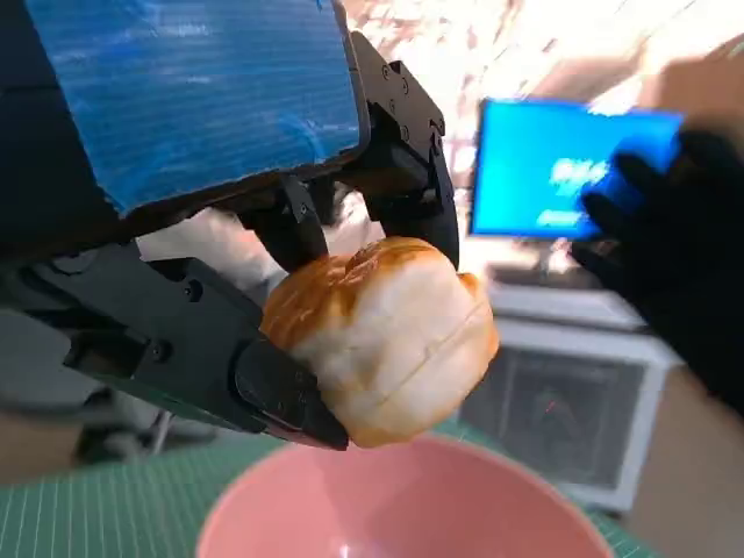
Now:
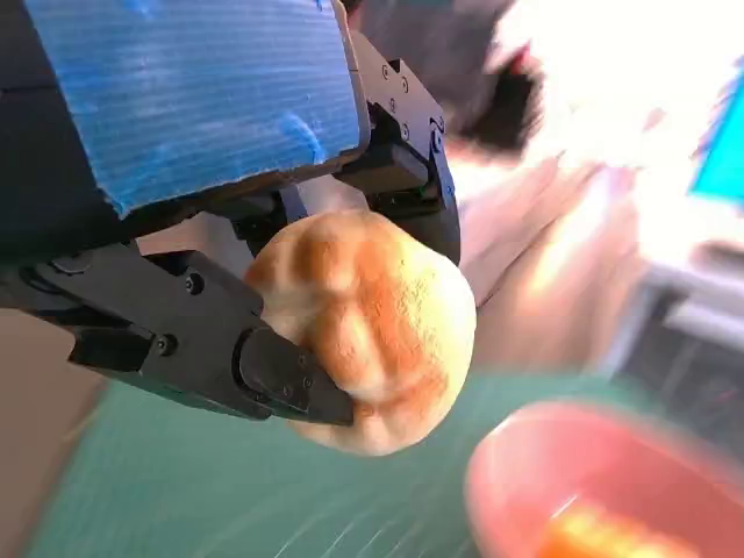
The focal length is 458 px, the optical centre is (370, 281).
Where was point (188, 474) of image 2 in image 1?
out of view
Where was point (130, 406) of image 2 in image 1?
out of view
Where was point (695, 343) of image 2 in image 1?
[516, 355]
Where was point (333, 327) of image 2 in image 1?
moved
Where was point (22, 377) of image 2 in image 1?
out of view
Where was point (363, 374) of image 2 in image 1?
moved
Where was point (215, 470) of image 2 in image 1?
out of view
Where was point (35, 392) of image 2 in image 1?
out of view
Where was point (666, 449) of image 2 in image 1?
[466, 440]
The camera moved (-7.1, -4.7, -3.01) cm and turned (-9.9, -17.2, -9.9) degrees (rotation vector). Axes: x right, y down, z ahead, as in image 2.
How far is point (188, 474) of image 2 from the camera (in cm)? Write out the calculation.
Same point in image 1: out of view, so can't triangulate
Estimated depth ≈ 35.3 cm
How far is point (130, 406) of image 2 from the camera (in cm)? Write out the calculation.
Same point in image 1: out of view, so can't triangulate
Estimated depth ≈ 40.6 cm
